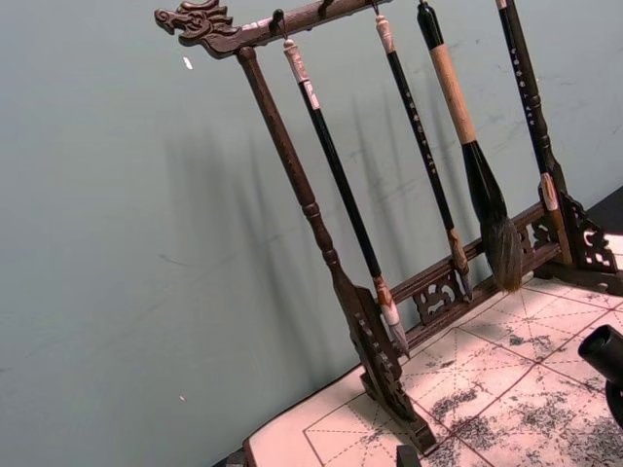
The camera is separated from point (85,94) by 42.9 centimetres.
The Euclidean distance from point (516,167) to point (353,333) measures 43.5 centimetres.
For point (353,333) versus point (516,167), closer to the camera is point (353,333).
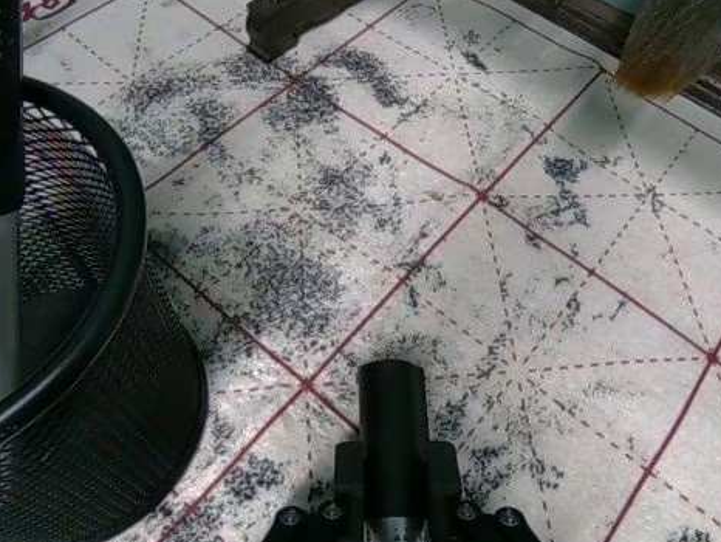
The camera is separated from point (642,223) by 23.4 centimetres.
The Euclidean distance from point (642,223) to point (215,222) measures 16.3 centimetres.
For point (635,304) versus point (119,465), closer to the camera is point (119,465).
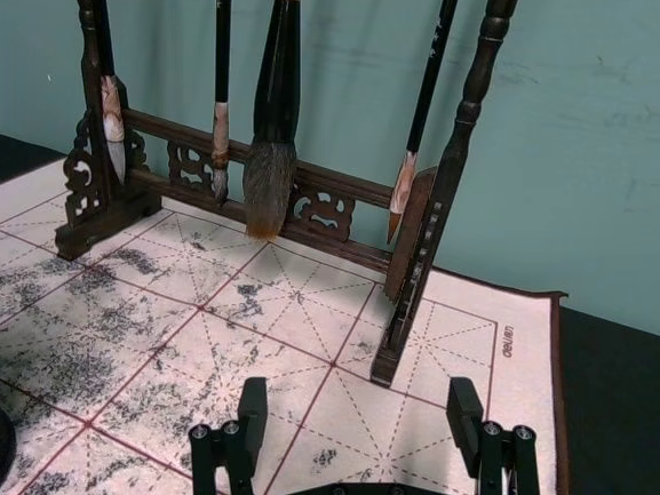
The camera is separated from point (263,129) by 25.2 centimetres.
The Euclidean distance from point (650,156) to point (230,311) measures 31.5 centimetres.
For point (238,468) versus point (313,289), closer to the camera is point (238,468).
